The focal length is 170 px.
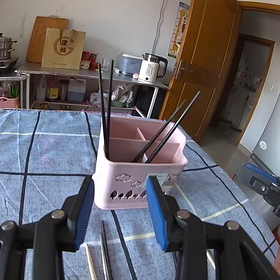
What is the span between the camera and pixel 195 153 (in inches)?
21.78

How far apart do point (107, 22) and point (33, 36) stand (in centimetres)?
68.7

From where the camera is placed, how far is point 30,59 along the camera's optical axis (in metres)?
1.15

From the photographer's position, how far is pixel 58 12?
1.07 m

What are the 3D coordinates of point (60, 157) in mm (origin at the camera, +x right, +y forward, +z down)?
(-178, 355, 40)

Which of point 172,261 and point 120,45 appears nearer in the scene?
point 172,261

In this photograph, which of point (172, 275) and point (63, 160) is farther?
point (63, 160)

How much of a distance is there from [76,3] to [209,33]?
1.24 metres

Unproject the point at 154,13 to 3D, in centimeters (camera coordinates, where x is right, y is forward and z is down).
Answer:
(18.9, 138.7, -127.9)

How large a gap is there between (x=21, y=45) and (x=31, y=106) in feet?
2.00

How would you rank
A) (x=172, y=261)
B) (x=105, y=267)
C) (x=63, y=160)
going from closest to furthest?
(x=105, y=267)
(x=172, y=261)
(x=63, y=160)

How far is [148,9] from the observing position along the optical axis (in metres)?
1.34

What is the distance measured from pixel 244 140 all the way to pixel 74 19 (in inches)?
120.41

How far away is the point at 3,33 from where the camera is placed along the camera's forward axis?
3.038ft

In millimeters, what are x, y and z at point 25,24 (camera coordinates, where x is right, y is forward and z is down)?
(-971, 992, -1027)

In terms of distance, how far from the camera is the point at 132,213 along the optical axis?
0.29 metres

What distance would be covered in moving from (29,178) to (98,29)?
1507 mm

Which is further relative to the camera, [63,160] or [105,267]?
[63,160]

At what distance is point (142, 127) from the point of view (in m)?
0.33

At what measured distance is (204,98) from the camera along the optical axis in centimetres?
172.3

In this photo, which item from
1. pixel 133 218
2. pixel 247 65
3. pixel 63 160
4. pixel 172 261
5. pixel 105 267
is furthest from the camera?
pixel 247 65

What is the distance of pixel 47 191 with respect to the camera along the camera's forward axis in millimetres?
273

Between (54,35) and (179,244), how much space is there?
1.37 metres
